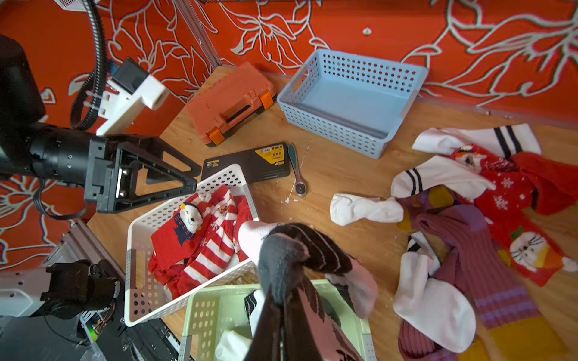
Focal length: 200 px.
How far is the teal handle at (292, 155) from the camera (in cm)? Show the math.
Actual size: about 6.7 cm
Endpoints: (290, 143), (295, 168)
Size in the image = sqrt((295 - 290)^2 + (168 - 143)^2) = 25 px
Distance from the camera = focal length * actual size / size in the image = 200 * 6.7 / 25 = 53.6 cm
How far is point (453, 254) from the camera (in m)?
0.333
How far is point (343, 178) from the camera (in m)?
0.475
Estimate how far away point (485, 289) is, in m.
0.311
